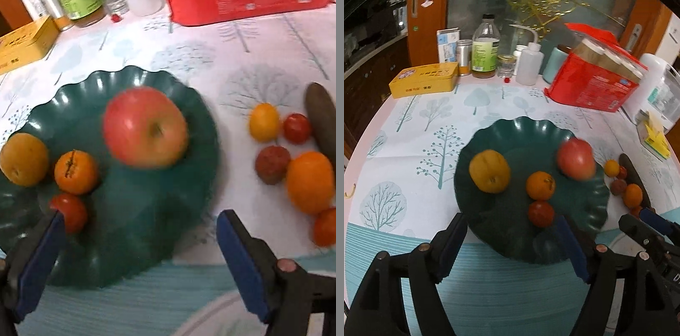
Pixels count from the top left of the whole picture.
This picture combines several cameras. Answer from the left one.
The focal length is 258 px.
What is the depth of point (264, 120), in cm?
20.0
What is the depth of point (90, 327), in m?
0.17
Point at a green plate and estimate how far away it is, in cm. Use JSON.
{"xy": [164, 234], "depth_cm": 17.7}
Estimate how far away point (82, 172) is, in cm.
21.5
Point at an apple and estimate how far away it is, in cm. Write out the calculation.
Pixel: (146, 126)
Endpoints: (102, 127), (187, 127)
Size in pixels = 187 − 102 = 85 px
Physical size ≈ 7.0 cm
Distance from the camera = focal length × physical size / size in pixels = 258 × 7.0 / 85 = 21.2 cm
